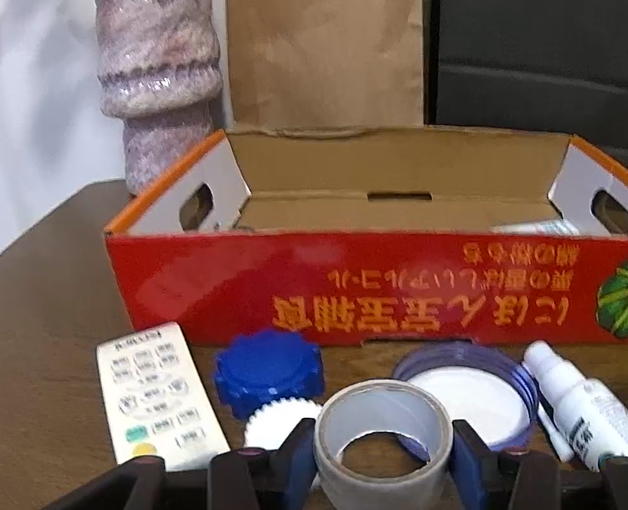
extra depth of point (237, 165) over the grey tape roll at (382, 452) ... 0.260 m
estimated depth of point (345, 53) ... 0.447 m
which nearer point (583, 402) vs point (139, 65) ... point (583, 402)
point (153, 169) camera depth ... 0.485 m
line length point (493, 384) to the grey tape roll at (382, 452) ... 0.067 m
camera range to point (493, 384) ... 0.215 m
